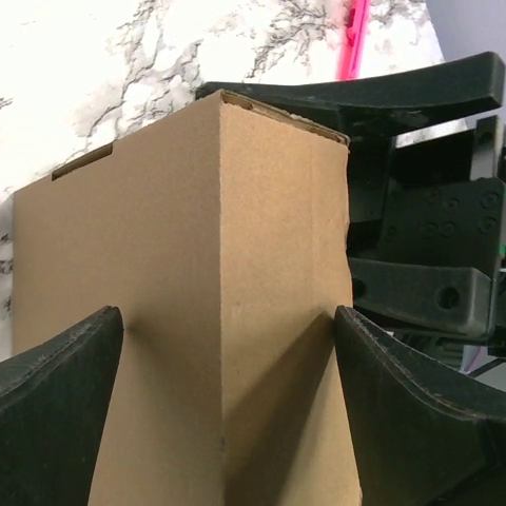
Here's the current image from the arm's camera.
Q: hand lined up w/ the cardboard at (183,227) to within 20 millimeters?
A: No
Q: How far does the pink marker sit to either side of the jaws in millimeters? Positive means right.
A: 125
